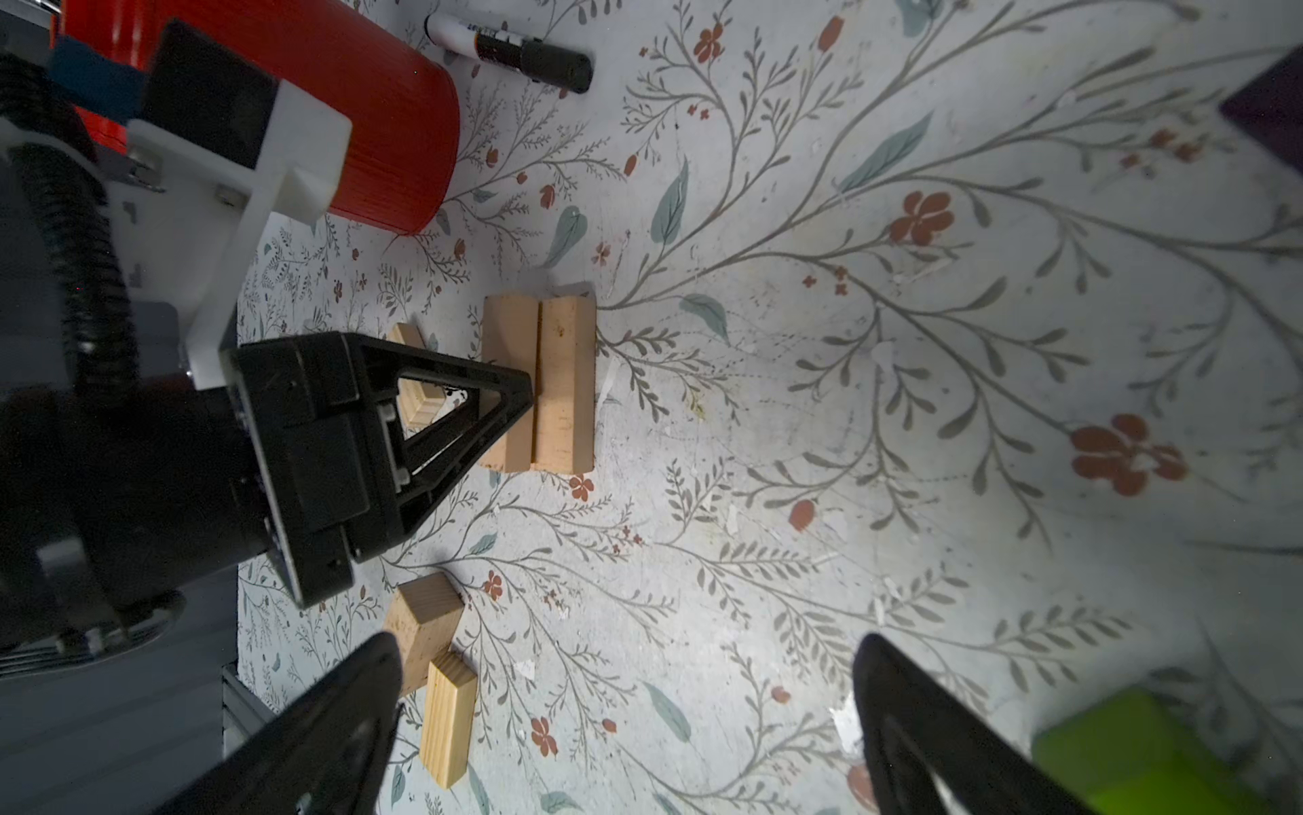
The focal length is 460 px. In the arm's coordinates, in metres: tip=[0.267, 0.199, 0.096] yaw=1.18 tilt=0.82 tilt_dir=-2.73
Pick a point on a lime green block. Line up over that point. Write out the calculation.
Lime green block: at (1142, 748)
Where the gripper would land: (771, 561)
Error right in the image ≈ 0.086 m
Error up in the image ≈ -0.019 m
Image right, in the arm's axes = (cos(yaw), sin(yaw)) = (cos(1.18), sin(1.18)) = (0.381, 0.925)
Image up, in the arm's axes = (-sin(yaw), cos(yaw)) = (-0.925, 0.381)
Move = error right × image right + error up × image up = 0.086 × (0.381, 0.925) + (-0.019) × (-0.925, 0.381) = (0.050, 0.072) m
New position = tip + move = (0.267, 0.199) + (0.050, 0.072) = (0.317, 0.271) m
Length of the move = √(0.050² + 0.072²) = 0.088 m
Lined up already (within 0.02 m)? 0.088 ≥ 0.02, so no
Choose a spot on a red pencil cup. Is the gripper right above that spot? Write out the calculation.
Red pencil cup: at (387, 116)
Where the gripper would land: (771, 561)
Error right in the image ≈ -0.189 m
Error up in the image ≈ 0.206 m
Image right, in the arm's axes = (cos(yaw), sin(yaw)) = (cos(1.18), sin(1.18)) = (0.381, 0.925)
Image up, in the arm's axes = (-sin(yaw), cos(yaw)) = (-0.925, 0.381)
Move = error right × image right + error up × image up = -0.189 × (0.381, 0.925) + 0.206 × (-0.925, 0.381) = (-0.263, -0.096) m
New position = tip + move = (0.267, 0.199) + (-0.263, -0.096) = (0.004, 0.103) m
Length of the move = √((-0.263)² + (-0.096)²) = 0.280 m
Lined up (within 0.02 m)? 0.280 ≥ 0.02, so no
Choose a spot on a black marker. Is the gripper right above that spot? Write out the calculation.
Black marker: at (507, 49)
Where the gripper would land: (771, 561)
Error right in the image ≈ -0.119 m
Error up in the image ≈ 0.223 m
Image right, in the arm's axes = (cos(yaw), sin(yaw)) = (cos(1.18), sin(1.18)) = (0.381, 0.925)
Image up, in the arm's axes = (-sin(yaw), cos(yaw)) = (-0.925, 0.381)
Move = error right × image right + error up × image up = -0.119 × (0.381, 0.925) + 0.223 × (-0.925, 0.381) = (-0.252, -0.025) m
New position = tip + move = (0.267, 0.199) + (-0.252, -0.025) = (0.015, 0.174) m
Length of the move = √((-0.252)² + (-0.025)²) = 0.253 m
Lined up (within 0.02 m)? 0.253 ≥ 0.02, so no
